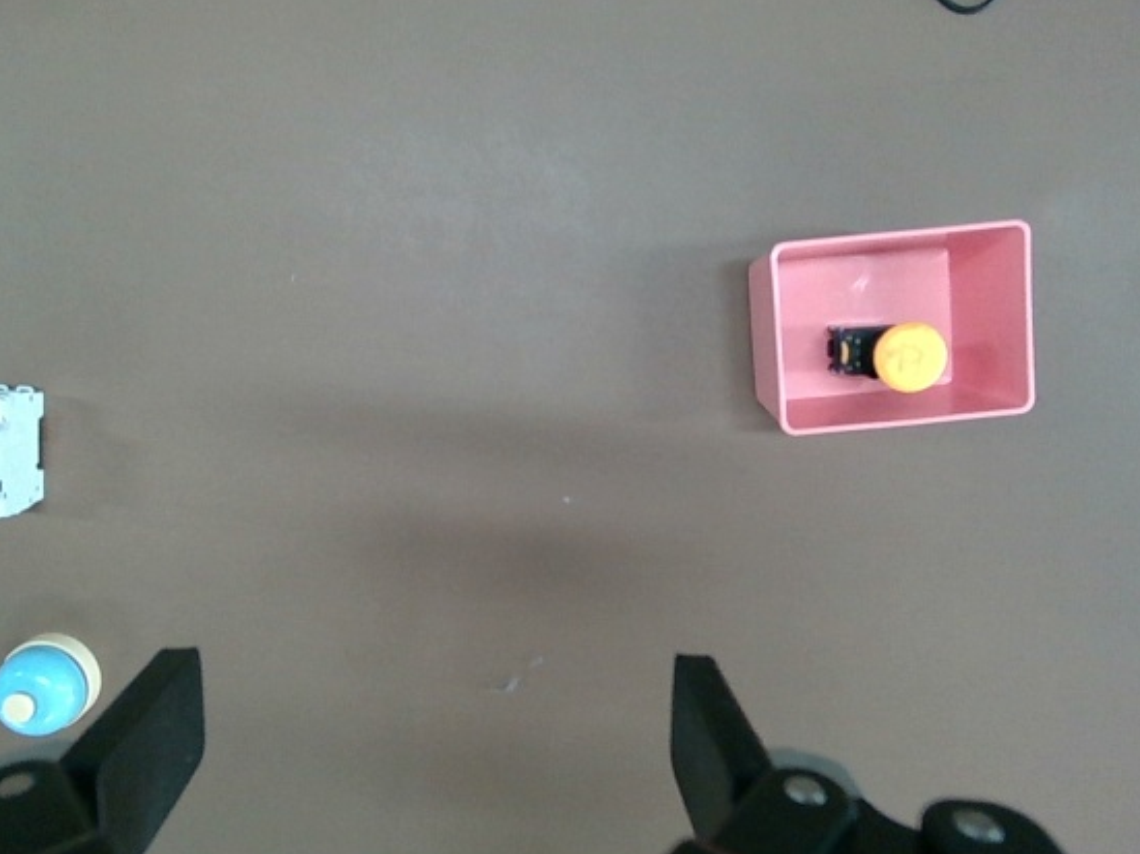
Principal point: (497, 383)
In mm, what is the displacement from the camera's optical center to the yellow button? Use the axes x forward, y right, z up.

(435, 225, 18)

